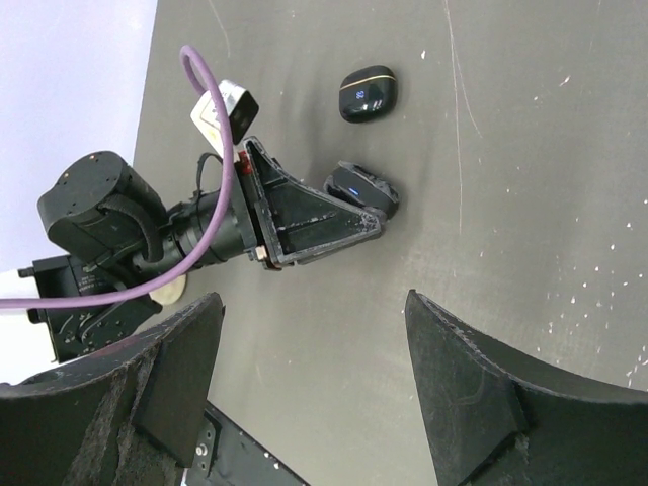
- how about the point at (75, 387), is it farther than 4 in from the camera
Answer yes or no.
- no
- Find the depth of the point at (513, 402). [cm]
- around 6.7 cm
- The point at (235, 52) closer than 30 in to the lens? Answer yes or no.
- yes
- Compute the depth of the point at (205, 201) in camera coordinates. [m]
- around 0.318 m
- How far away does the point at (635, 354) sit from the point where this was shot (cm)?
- around 22.6 cm
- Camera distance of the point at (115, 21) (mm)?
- around 652 mm
